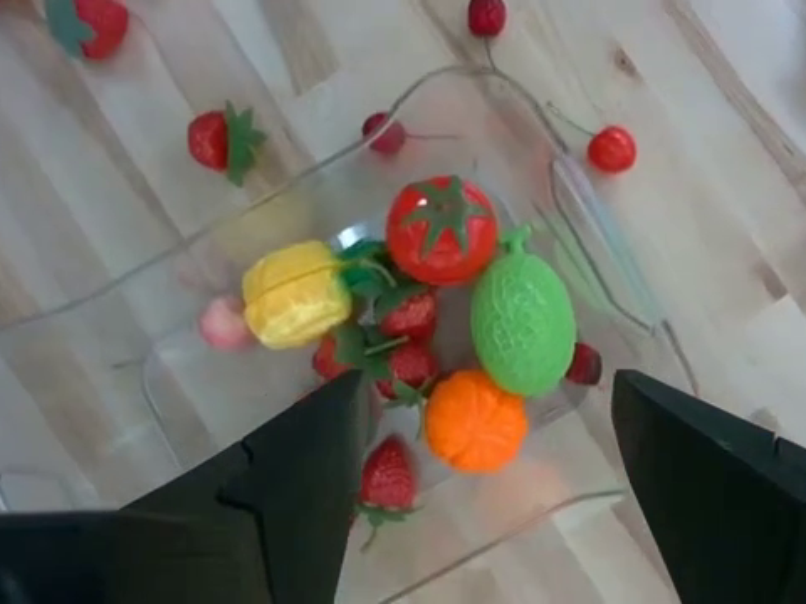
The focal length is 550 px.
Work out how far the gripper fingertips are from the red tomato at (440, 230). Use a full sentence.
The Euclidean distance from the gripper fingertips to the red tomato at (440, 230) is 149 millimetres.
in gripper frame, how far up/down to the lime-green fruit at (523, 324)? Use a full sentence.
For the arm to point straight at the lime-green fruit at (523, 324), its up/down shift in the tool frame is 44 millimetres down.
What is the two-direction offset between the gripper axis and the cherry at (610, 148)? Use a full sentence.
To line the gripper up with the cherry at (610, 148) in its own frame, it should move 71 millimetres right and 30 millimetres up.
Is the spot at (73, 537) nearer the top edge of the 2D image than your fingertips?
No.
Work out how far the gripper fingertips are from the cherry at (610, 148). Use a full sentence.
The Euclidean distance from the gripper fingertips to the cherry at (610, 148) is 209 millimetres.
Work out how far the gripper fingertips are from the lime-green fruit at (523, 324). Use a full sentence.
The Euclidean distance from the gripper fingertips to the lime-green fruit at (523, 324) is 146 millimetres.
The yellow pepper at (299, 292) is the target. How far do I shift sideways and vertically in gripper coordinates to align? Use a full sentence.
The alignment correction needed for the yellow pepper at (299, 292) in the end effector's frame is 83 millimetres left and 33 millimetres down.
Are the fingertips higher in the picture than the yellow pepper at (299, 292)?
No.
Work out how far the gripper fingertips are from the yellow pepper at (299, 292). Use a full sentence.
The Euclidean distance from the gripper fingertips to the yellow pepper at (299, 292) is 175 millimetres.
